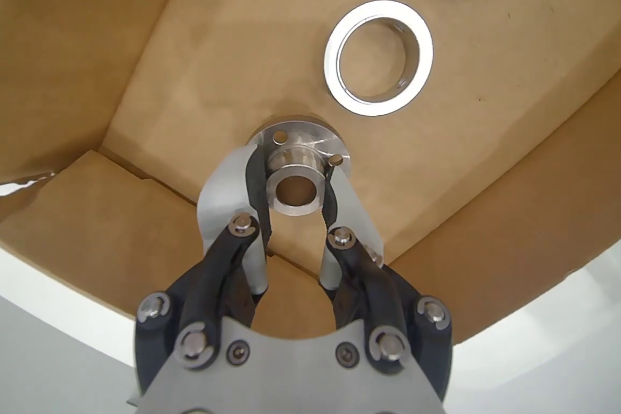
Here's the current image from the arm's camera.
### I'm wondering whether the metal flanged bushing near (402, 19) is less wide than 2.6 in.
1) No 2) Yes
2)

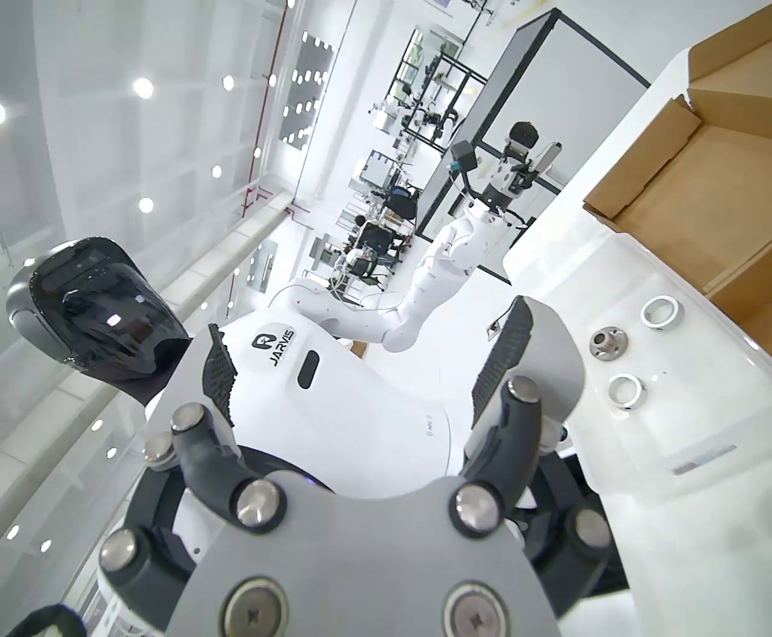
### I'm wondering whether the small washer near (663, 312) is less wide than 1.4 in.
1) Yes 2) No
2)

